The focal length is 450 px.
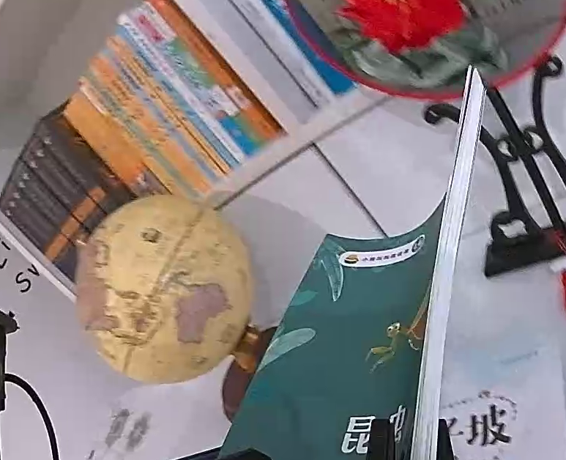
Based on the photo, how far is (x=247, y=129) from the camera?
510mm

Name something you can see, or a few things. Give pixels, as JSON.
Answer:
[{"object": "black stand", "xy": [542, 210]}]

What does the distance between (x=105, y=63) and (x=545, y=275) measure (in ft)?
1.73

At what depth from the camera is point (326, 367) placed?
0.19 m

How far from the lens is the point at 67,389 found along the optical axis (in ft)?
5.30

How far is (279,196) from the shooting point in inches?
19.40

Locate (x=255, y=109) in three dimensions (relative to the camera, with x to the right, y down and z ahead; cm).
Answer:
(-3.6, -13.4, 49.5)

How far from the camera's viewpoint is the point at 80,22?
0.65m

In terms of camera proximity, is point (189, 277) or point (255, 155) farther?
point (255, 155)

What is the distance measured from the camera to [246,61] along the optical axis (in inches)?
16.04

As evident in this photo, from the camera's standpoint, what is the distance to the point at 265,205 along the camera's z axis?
1.650 ft

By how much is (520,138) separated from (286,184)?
0.25m

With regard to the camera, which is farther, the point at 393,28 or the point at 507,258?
the point at 507,258

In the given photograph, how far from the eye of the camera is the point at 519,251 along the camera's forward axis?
35.9cm

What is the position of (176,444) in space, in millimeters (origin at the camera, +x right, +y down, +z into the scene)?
(-159, 279, 559)

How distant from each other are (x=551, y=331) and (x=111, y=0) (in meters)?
0.73

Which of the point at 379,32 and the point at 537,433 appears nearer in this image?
the point at 537,433

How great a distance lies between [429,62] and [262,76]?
0.17 m
